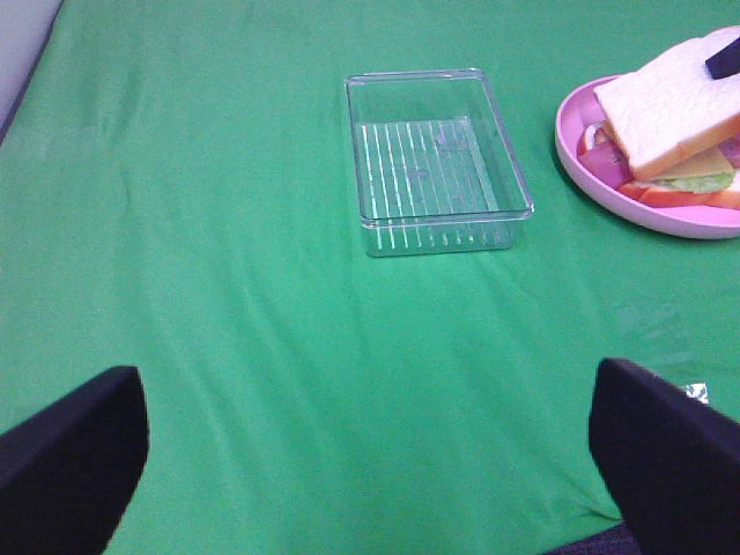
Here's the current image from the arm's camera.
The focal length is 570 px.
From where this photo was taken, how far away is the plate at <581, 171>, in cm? 49.0cm
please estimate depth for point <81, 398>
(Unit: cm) 10.0cm
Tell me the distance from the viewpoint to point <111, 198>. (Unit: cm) 50.2cm
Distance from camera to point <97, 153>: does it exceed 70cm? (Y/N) N
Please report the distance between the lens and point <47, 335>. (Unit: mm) 414mm
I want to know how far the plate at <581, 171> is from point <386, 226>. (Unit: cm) 18.5cm
